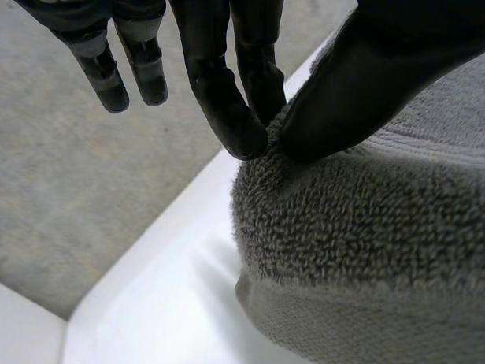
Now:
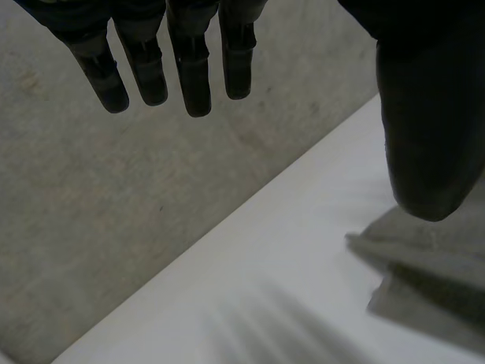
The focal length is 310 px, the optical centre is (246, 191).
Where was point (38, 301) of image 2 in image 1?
[52, 242]
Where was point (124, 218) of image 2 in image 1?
[129, 144]
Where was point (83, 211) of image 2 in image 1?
[82, 140]
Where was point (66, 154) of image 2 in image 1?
[50, 75]
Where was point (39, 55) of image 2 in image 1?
out of view
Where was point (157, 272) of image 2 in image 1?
[173, 199]
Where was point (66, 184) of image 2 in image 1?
[57, 111]
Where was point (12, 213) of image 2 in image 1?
[2, 149]
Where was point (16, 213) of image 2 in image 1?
[6, 148]
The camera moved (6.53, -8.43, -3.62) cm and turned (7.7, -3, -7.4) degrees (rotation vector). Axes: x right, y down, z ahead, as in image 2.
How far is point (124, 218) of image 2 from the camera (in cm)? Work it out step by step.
In image 1: (129, 144)
Lens distortion: small
Without the rotation = (129, 144) rotated by (-7.7, 3, 7.4) degrees = (153, 173)
Parallax in y = 173 - 218 = -45 px
Pixels from centre = 173 - 191 = -18 px
Depth = (focal length * move down - pixels from centre * move ahead) / parallax = (310 * (-8.43) - (-18) * (-3.62)) / (-45) = (-2613.3 - 65.16) / (-45) = -2678.46 / (-45) = 59.5 cm
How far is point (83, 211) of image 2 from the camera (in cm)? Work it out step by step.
In image 1: (82, 140)
Lens distortion: small
Without the rotation = (82, 140) rotated by (-7.7, 3, 7.4) degrees = (110, 164)
Parallax in y = 164 - 211 = -47 px
Pixels from centre = 164 - 191 = -27 px
Depth = (focal length * move down - pixels from centre * move ahead) / parallax = (310 * (-8.43) - (-27) * (-3.62)) / (-47) = (-2613.3 - 97.74) / (-47) = -2711.04 / (-47) = 57.7 cm
